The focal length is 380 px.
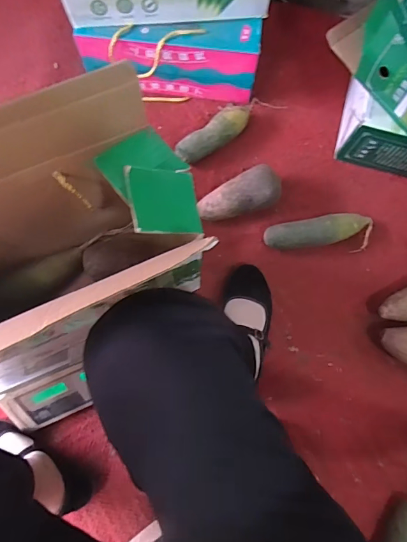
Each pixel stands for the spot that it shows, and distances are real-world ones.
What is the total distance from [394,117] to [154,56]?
442mm

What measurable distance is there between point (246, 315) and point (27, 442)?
0.411m

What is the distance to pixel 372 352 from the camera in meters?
0.706

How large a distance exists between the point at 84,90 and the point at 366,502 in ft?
2.425

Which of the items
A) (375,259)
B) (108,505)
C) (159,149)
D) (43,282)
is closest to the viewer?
(159,149)

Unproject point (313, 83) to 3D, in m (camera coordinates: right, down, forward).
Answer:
(0.241, -0.410, 0.835)

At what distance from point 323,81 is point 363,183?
249mm

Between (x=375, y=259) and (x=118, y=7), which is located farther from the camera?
(x=375, y=259)

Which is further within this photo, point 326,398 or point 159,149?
point 326,398

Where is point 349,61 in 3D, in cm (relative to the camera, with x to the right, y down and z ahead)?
(25.6, -36.8, 66.9)

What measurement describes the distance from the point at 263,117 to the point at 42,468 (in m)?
0.751

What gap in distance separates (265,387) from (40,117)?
531mm

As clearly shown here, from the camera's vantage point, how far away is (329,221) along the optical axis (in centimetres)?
70.8

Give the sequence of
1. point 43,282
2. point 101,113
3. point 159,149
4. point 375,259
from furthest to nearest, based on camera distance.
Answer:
point 375,259 > point 43,282 > point 159,149 > point 101,113

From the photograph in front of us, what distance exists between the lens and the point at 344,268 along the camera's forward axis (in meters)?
0.746

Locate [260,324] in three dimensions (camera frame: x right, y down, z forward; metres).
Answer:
(0.098, 0.092, 0.654)

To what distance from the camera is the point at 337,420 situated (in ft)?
2.242

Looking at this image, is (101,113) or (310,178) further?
(310,178)

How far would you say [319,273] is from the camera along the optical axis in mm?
741

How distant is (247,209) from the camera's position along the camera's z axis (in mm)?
722

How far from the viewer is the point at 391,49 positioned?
1.874 feet

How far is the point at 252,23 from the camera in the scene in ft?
2.246

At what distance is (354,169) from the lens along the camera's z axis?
0.785m
